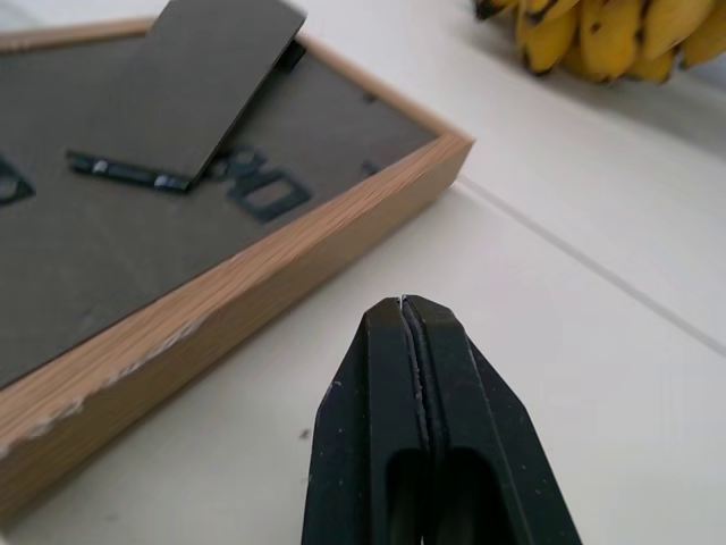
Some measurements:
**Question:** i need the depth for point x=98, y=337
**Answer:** 8.9cm or so.

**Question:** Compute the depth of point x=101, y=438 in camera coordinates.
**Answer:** Estimated at 9.3cm.

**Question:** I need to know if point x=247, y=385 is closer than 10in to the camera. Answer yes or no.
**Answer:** yes

